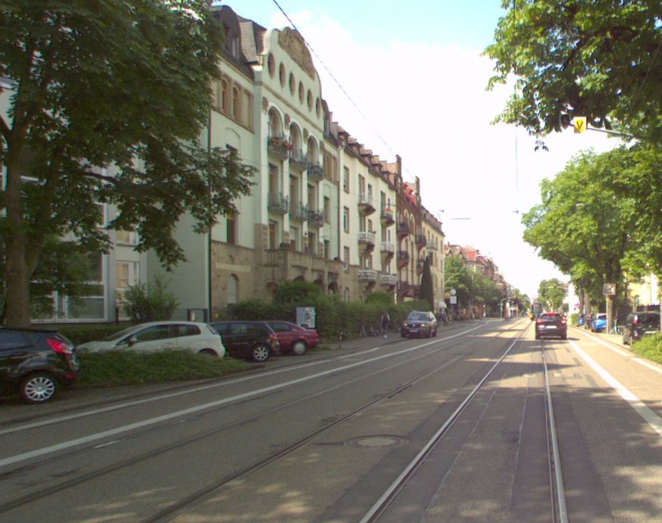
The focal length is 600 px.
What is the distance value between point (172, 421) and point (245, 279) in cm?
2792

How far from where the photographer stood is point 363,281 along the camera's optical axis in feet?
187

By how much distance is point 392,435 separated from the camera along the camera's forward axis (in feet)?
24.9

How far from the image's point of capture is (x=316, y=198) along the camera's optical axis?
4766cm

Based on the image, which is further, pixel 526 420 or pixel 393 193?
pixel 393 193

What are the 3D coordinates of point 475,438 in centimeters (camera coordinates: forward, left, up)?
(704, -174, -212)

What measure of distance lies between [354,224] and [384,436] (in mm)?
49752

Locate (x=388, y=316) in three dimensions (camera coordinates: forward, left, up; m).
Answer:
(38.36, -3.81, -3.40)

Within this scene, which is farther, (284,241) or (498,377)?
(284,241)

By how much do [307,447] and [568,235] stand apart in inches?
1393

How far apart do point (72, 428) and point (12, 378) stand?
339 centimetres

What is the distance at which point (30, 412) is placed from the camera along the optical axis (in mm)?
11752

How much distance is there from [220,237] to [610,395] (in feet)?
90.9

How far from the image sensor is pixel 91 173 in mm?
17891

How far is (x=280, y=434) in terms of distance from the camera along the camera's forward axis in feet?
26.6

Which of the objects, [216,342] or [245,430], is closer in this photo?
[245,430]

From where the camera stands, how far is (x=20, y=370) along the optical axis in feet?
42.5

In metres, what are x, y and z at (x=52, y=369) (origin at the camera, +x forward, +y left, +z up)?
(13.15, 4.91, -2.05)

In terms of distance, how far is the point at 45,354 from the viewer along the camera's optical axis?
13.2 metres

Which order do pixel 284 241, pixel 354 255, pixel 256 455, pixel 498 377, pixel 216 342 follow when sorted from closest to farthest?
pixel 256 455
pixel 498 377
pixel 216 342
pixel 284 241
pixel 354 255

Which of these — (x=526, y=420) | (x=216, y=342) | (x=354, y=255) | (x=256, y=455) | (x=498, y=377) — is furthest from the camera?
(x=354, y=255)

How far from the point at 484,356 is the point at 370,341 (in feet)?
44.0

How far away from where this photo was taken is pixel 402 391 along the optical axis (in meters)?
11.9
